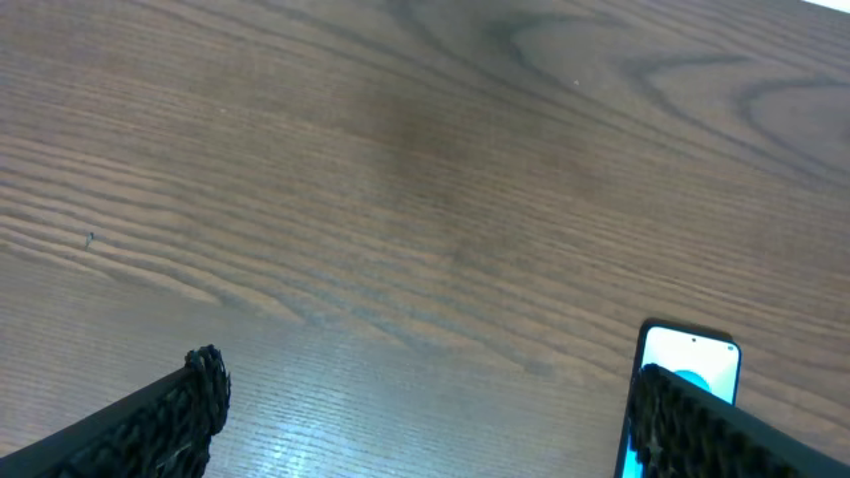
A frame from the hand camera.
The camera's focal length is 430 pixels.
The phone is located 30.2 cm from the end effector's fingertips.
